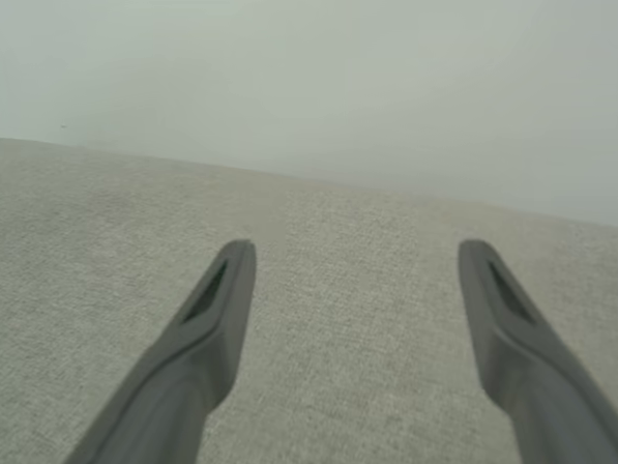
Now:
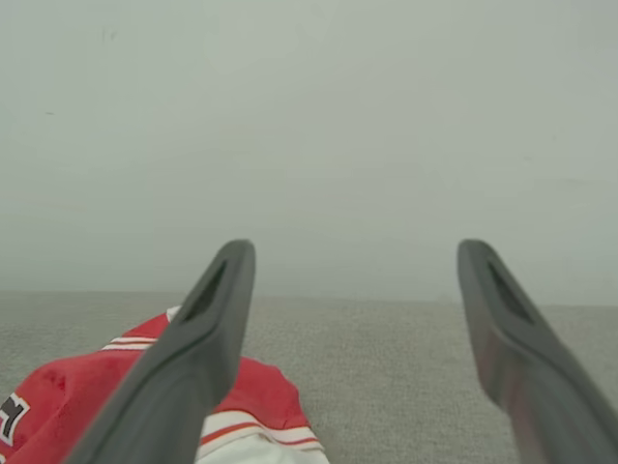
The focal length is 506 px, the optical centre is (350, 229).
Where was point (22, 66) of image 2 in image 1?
out of view
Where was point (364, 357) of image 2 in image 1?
out of view
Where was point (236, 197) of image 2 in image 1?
[399, 67]
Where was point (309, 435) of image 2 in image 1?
hidden
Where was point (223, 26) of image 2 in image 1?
out of view
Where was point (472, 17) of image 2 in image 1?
out of view
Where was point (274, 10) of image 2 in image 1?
out of view
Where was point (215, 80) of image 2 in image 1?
out of view
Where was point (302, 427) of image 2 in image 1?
hidden
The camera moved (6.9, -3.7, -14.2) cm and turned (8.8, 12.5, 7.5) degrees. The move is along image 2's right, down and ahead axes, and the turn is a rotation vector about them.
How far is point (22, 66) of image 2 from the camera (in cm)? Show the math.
Match in image 1: out of view, so can't triangulate
Depth by eye ≈ 63.1 cm
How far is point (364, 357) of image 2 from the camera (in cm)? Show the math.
Match in image 1: out of view, so can't triangulate
Depth by eye ≈ 38.1 cm
